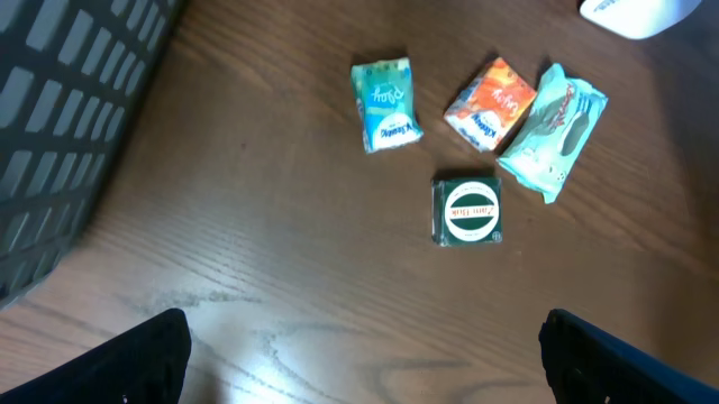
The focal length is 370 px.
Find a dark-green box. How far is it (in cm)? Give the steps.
Pixel: (465, 196)
Endpoints: (433, 212), (500, 210)
Apparent size = sqrt((500 - 433)**2 + (212 - 210)**2) = 67 px
True size ~ 6.5 cm
Depth = focal length * true size / apparent size = 370 * 6.5 / 67 = 35.9 cm
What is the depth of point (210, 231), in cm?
32.5
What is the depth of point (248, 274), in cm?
33.4
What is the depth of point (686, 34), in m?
0.405
